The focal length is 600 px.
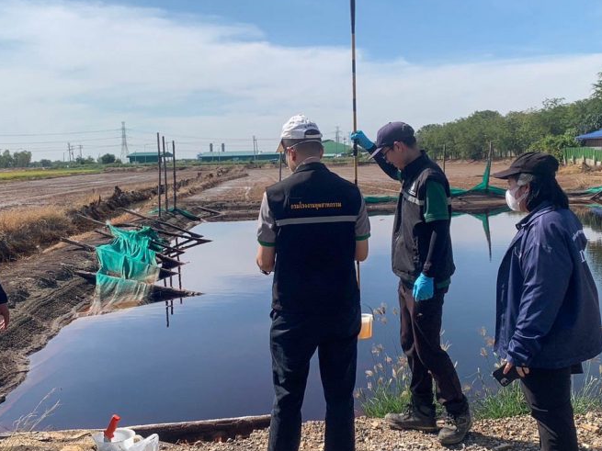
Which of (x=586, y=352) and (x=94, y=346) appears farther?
(x=94, y=346)

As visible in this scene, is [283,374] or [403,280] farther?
[403,280]

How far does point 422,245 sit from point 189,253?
1286 centimetres

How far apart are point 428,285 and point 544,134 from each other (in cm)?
6130

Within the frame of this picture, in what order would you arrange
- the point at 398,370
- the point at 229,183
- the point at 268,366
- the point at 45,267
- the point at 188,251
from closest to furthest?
the point at 398,370 → the point at 268,366 → the point at 45,267 → the point at 188,251 → the point at 229,183

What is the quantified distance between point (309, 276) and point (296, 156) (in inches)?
26.0

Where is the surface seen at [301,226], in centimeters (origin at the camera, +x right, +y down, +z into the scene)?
(0, 1, 308)

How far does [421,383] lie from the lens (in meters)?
3.93

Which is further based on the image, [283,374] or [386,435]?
[386,435]

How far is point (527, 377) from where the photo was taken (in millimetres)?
2893

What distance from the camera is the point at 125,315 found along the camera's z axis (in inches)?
389

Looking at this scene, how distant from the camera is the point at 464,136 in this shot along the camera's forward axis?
70583mm

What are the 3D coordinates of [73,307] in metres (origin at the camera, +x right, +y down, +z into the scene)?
(-3.89, 1.40, 10.13)

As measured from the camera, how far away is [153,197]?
28.6 m

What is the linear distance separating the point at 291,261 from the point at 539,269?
119 cm

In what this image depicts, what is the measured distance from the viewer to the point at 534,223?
2873mm

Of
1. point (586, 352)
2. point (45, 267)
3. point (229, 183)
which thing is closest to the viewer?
point (586, 352)

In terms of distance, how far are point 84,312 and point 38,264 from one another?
2.66m

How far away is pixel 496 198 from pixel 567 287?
2340cm

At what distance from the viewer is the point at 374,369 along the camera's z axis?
6.22 metres

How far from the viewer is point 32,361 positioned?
745 cm

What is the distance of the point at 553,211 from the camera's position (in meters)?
2.87

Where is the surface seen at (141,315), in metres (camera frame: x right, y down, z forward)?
(-2.64, 1.50, 9.84)
